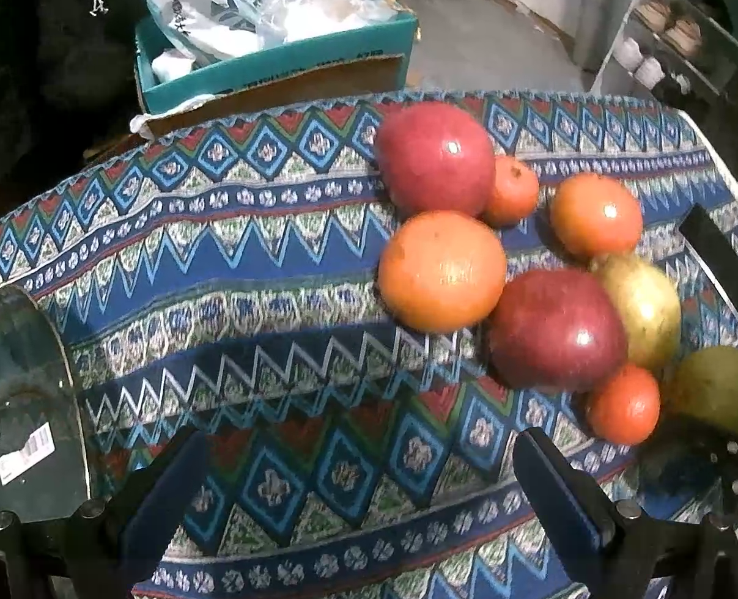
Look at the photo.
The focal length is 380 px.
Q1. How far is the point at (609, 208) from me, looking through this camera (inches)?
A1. 7.7 inches

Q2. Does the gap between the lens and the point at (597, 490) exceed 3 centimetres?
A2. Yes

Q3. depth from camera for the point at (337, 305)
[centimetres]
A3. 19.7 centimetres

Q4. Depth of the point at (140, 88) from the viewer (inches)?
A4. 12.3 inches

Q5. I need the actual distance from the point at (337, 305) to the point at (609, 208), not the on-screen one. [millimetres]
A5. 178 millimetres

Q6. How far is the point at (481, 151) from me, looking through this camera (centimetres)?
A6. 18.3 centimetres

